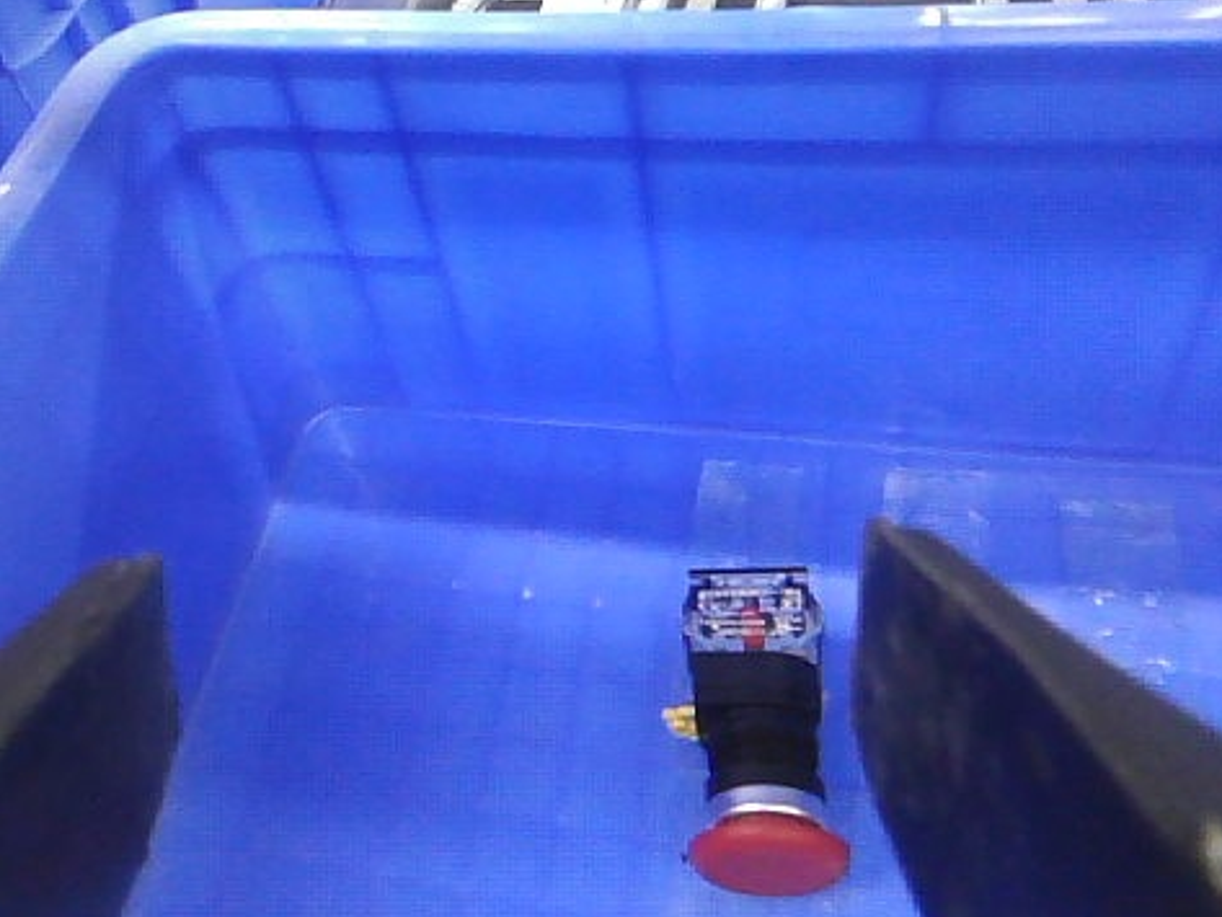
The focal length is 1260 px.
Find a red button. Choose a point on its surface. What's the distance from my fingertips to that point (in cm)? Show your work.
Where the fingertips would meet: at (511, 634), depth ≈ 11.7 cm
Red button: at (755, 853), depth ≈ 29.6 cm
Forward = object depth - fingertip depth = 29.6 - 11.7 = 17.9 cm
Right of the fingertips ≈ 5.8 cm
Down from the fingertips ≈ 9.9 cm
Distance = √(forward² + right² + down²) = √(17.9² + 5.8² + 9.9²) = 21.3 cm
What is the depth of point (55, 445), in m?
0.299
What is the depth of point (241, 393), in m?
0.387
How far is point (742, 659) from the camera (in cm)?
32.2
